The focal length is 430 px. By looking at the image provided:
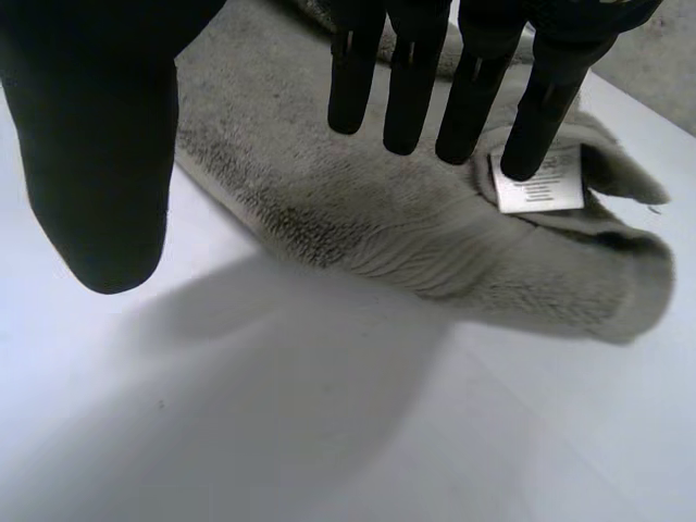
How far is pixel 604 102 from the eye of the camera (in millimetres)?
513

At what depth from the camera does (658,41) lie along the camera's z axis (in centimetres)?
51.0

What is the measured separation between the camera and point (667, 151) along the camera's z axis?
1.533ft
